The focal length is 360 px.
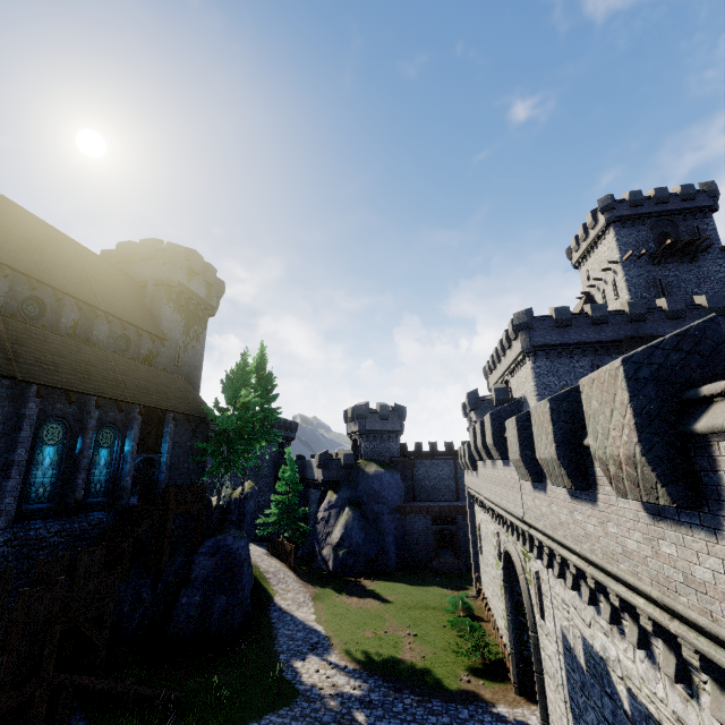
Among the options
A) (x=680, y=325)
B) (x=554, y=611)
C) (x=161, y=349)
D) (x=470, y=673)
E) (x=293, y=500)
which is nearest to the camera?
(x=554, y=611)

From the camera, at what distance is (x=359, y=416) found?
4469cm

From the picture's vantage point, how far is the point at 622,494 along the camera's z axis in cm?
517

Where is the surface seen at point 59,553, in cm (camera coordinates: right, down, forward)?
(-1362, 858, 1630)

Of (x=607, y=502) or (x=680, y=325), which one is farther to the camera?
(x=680, y=325)

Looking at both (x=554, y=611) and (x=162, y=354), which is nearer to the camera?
(x=554, y=611)

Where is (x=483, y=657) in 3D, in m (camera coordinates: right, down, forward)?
(6.22, 15.23, 18.70)

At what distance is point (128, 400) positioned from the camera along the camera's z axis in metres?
20.8

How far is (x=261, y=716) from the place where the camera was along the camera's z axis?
49.2 ft

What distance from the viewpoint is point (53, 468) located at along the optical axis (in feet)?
56.0

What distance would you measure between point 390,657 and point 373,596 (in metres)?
9.35

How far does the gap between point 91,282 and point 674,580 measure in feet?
98.4

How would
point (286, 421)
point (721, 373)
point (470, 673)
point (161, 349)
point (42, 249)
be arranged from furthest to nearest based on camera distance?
point (286, 421) > point (161, 349) > point (42, 249) > point (470, 673) > point (721, 373)

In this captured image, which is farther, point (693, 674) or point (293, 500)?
point (293, 500)

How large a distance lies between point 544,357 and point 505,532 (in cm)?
1978

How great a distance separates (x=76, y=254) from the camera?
2436 centimetres

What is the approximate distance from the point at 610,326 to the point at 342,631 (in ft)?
105

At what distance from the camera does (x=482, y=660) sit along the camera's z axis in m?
18.5

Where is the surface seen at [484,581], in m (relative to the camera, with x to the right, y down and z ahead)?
(9.01, 16.21, 26.81)

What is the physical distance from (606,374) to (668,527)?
6.79ft

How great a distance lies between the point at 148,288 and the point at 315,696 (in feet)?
96.4

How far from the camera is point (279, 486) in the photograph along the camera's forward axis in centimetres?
3947

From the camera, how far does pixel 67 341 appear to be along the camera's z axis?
19406 millimetres
